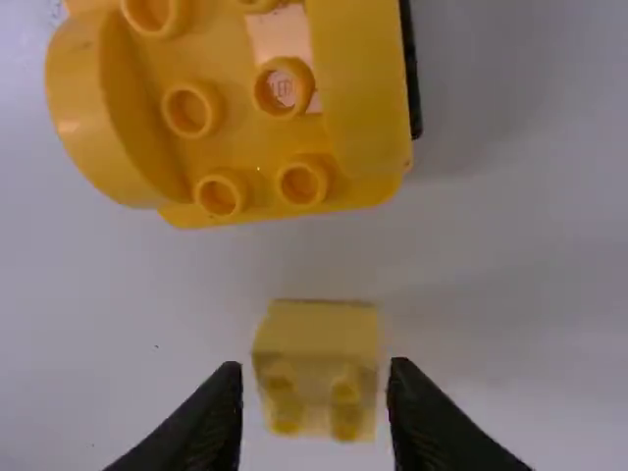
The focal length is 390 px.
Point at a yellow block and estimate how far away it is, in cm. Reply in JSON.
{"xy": [315, 348], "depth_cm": 9.3}
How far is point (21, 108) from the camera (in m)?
0.094
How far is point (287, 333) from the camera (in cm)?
9.8
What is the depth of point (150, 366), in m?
0.139
